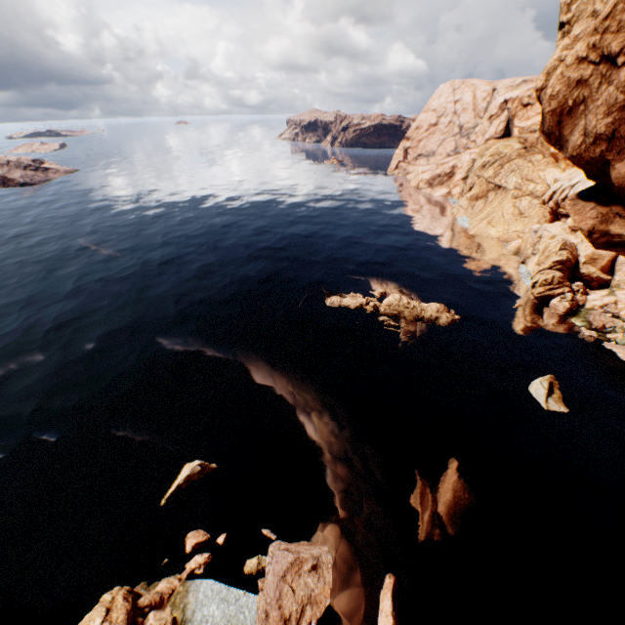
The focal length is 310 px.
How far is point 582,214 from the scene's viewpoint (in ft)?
59.2

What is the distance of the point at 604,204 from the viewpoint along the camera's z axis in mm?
17109

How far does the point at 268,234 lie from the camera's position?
66.9m

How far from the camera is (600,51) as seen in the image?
13.9 meters

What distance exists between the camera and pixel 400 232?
6700 centimetres

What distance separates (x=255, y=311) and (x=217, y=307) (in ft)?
18.7

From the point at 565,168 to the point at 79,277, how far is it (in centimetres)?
9073

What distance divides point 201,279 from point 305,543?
41.0m

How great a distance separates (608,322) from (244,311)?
4654cm

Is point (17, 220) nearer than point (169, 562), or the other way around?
point (169, 562)

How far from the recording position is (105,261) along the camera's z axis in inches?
2254

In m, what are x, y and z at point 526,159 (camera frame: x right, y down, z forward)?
(45.36, -32.34, 66.12)

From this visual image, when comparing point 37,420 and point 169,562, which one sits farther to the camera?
point 37,420

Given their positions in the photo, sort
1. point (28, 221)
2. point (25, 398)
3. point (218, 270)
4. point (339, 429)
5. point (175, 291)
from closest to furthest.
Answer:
point (339, 429) → point (25, 398) → point (175, 291) → point (218, 270) → point (28, 221)

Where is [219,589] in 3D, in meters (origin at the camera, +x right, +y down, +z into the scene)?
(-5.72, 16.97, 19.16)

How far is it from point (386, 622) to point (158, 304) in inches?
1679

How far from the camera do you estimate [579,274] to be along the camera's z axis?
42.2m

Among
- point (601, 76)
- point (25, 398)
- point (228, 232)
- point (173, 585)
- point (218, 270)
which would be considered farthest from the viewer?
point (228, 232)

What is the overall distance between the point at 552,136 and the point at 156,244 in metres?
64.4

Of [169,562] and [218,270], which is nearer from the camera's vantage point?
[169,562]

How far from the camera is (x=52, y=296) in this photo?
4744cm

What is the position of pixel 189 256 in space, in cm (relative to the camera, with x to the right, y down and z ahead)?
(-2297, -1052, 5856)

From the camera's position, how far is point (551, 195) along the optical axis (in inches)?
2160
